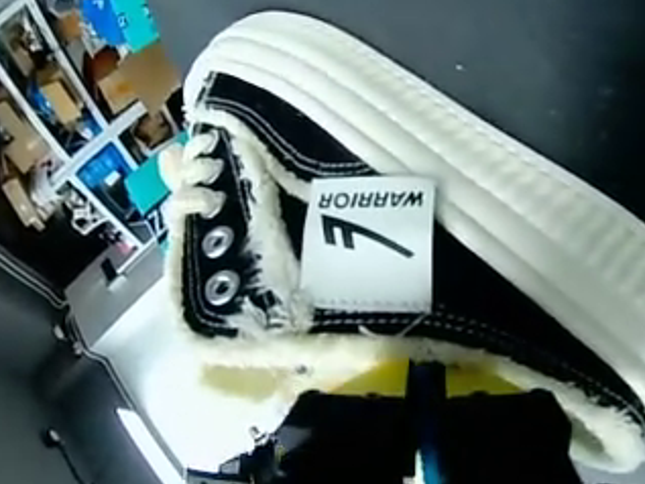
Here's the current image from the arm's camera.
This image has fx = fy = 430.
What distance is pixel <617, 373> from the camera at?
7.7 centimeters
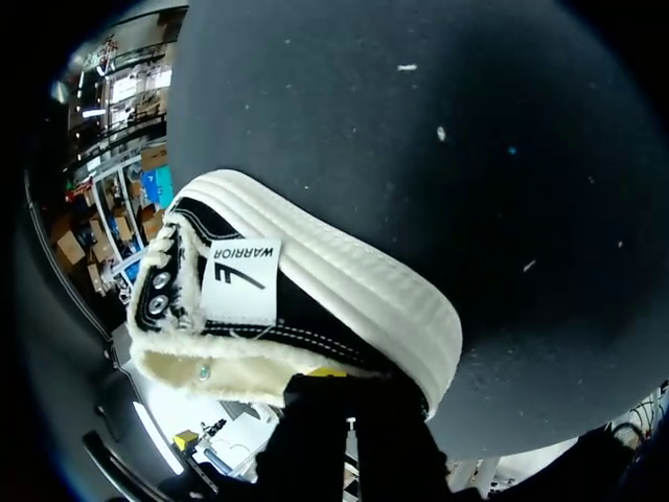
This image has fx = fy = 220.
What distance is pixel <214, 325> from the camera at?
7.1 centimeters
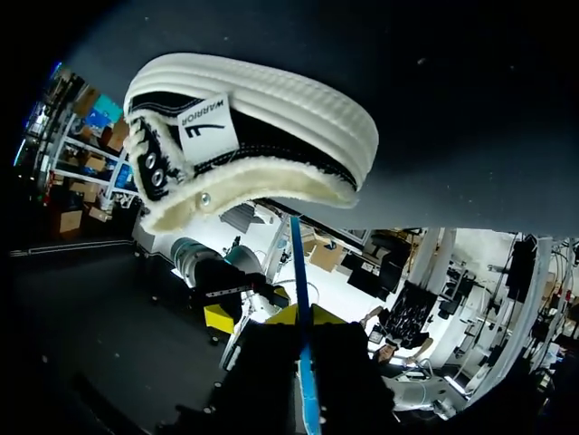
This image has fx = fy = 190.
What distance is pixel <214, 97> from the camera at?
7.7 centimeters
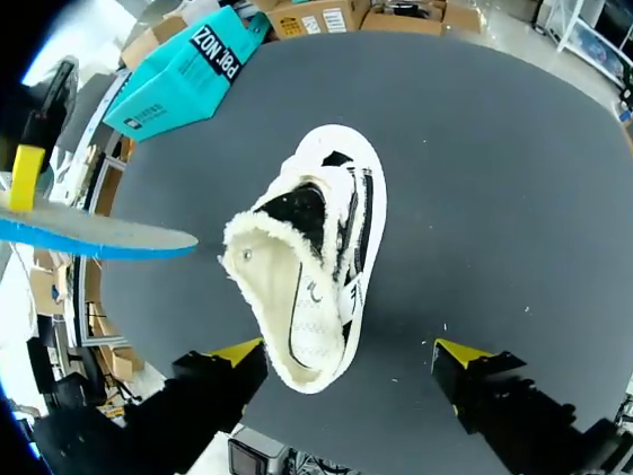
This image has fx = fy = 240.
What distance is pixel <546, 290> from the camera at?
15.9 centimeters
